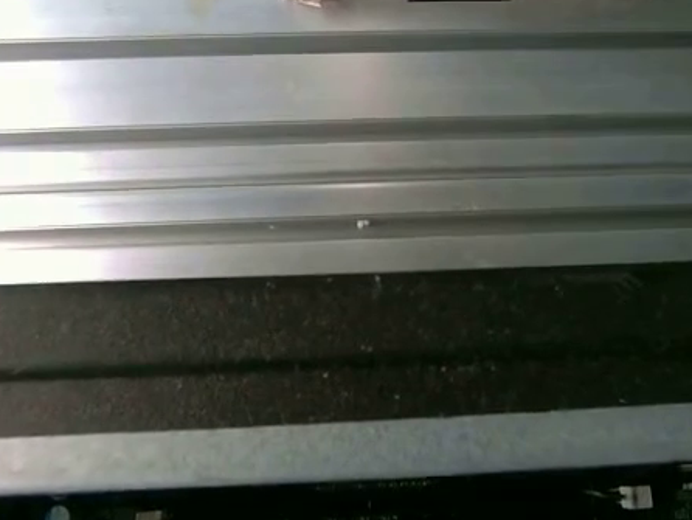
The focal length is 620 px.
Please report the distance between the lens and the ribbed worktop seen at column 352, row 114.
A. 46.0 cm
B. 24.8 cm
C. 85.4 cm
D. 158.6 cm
B.
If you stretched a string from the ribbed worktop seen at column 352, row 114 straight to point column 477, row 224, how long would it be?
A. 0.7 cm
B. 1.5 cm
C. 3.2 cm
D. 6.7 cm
D.
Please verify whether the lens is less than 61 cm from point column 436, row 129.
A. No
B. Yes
B.
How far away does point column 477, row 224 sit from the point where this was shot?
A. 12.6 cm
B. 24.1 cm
B.
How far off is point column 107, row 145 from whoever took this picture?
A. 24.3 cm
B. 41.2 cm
A.
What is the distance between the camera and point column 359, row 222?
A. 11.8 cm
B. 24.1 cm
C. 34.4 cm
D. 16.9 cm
B.
